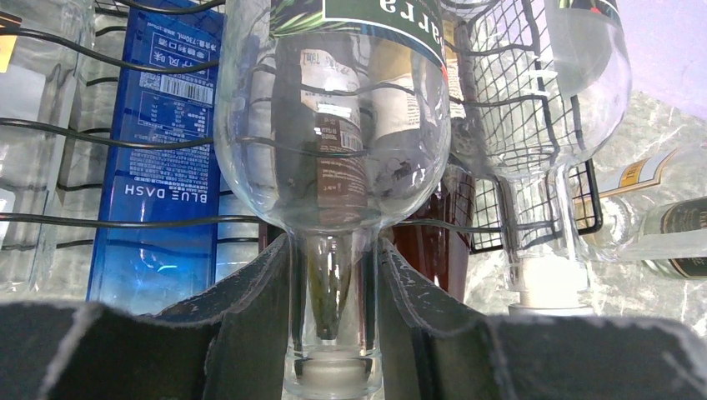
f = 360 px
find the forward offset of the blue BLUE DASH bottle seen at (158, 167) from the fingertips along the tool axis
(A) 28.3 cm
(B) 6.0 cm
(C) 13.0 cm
B
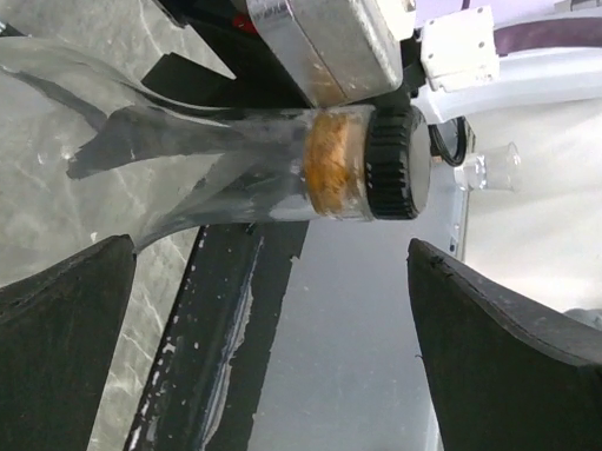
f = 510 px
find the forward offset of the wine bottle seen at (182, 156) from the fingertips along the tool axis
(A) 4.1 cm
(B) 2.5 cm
B
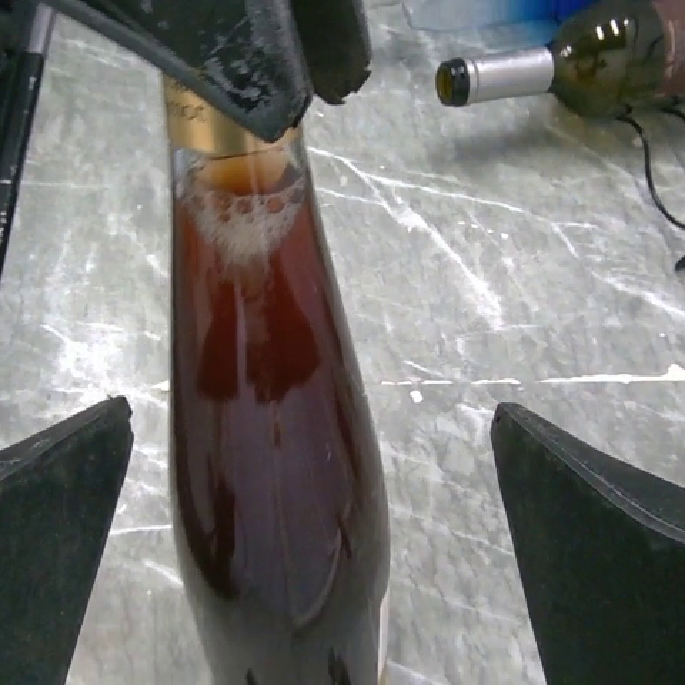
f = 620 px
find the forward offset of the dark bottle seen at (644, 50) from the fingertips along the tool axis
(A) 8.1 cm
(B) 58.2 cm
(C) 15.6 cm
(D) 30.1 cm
D
